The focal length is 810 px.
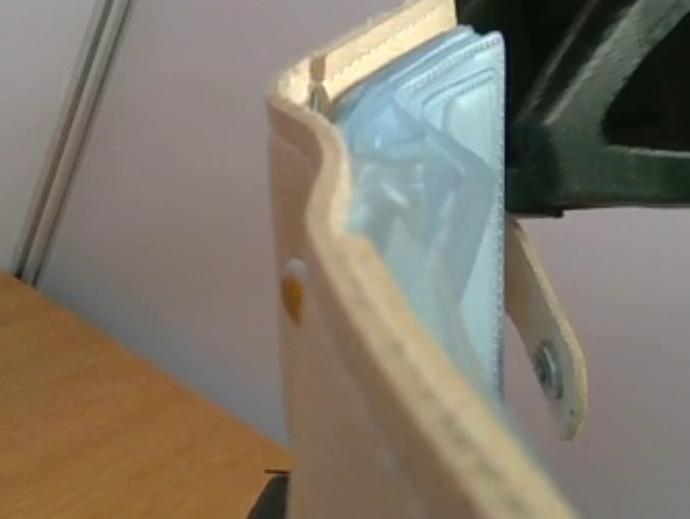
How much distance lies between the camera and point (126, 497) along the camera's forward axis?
65.7 cm

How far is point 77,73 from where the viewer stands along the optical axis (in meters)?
0.881

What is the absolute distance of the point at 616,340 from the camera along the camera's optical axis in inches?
29.58

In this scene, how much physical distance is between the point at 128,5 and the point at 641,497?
28.62 inches

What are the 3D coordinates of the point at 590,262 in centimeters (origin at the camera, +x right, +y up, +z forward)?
(22.7, -0.3, 74.9)

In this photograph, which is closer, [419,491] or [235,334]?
[419,491]

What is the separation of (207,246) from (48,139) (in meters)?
0.220

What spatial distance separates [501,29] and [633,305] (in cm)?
60.9

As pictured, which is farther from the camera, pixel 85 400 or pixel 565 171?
pixel 85 400

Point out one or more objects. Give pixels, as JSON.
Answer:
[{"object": "card holder", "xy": [402, 429]}]

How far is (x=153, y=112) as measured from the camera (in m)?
0.880

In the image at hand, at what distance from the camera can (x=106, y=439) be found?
71.7cm

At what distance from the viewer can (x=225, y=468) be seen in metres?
0.752

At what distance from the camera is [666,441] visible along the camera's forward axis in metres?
0.751

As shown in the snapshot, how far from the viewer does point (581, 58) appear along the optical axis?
0.440ft

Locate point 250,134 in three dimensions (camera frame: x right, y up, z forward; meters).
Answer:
(-0.100, 0.131, 0.845)

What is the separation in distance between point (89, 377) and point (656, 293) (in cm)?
54.6

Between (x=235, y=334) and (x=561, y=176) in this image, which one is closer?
(x=561, y=176)
